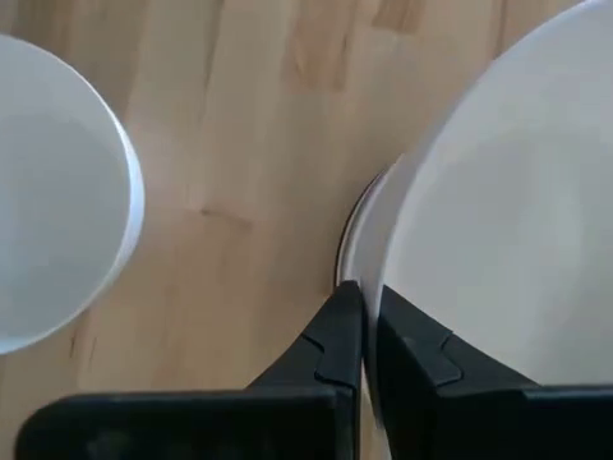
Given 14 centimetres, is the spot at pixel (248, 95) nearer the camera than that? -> No.
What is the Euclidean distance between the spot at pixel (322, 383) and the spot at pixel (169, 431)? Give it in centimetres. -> It comes to 2.7 centimetres.
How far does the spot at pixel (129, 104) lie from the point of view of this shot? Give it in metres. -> Maybe 0.269 metres.
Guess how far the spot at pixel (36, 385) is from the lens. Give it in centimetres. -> 26.5 centimetres.
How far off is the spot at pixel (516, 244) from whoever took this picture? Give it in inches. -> The camera is 5.7 inches from the spot at pixel (516, 244).
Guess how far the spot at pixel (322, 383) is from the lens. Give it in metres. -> It's roughly 0.059 metres from the lens.
